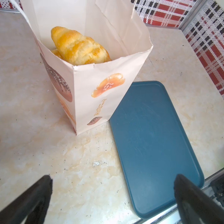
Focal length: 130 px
wrist cam up-down from the gripper's centerline to the croissant @ (78,47): up 8.1 cm
the flat dark teal tray @ (154,145) ahead of fingertips along the gripper's pointing direction: 25.6 cm
left/right shift for the flat dark teal tray @ (154,145): right 13.8 cm
fingertip-to-croissant @ (78,47) lateral offset: left 5.0 cm
the croissant @ (78,47) along-axis offset from fingertips: 15.3 cm
